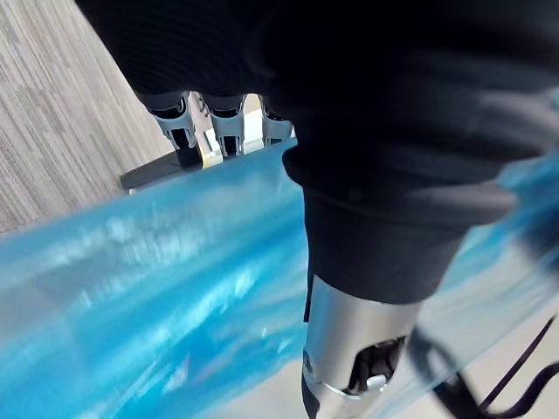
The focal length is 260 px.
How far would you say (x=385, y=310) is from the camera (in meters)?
0.065

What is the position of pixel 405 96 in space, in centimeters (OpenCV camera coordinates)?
(1.9, -2.0, 4.3)

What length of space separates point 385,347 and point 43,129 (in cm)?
122.5

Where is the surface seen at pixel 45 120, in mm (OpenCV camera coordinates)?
(-826, -338, 909)

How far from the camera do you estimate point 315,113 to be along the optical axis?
0.051 metres

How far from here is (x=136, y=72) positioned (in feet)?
0.227

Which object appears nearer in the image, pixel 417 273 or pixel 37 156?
pixel 417 273

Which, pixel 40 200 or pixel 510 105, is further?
pixel 40 200

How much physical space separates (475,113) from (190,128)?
0.143 meters

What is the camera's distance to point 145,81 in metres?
0.072

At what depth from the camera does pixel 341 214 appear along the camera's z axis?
0.183ft

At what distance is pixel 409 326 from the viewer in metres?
0.072

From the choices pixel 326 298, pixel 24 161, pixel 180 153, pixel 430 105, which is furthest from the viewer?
pixel 24 161

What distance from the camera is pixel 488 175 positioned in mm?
50

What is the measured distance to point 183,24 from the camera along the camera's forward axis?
0.049 metres

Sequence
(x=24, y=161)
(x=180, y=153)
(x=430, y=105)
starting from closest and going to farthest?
(x=430, y=105) < (x=180, y=153) < (x=24, y=161)

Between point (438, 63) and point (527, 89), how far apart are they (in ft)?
0.053

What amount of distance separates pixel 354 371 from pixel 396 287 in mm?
28

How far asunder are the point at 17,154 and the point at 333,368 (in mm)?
1103

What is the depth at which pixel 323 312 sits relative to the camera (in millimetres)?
71

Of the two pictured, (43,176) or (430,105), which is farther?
(43,176)

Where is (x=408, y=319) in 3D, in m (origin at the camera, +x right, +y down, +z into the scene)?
(0.032, 0.026, 0.069)
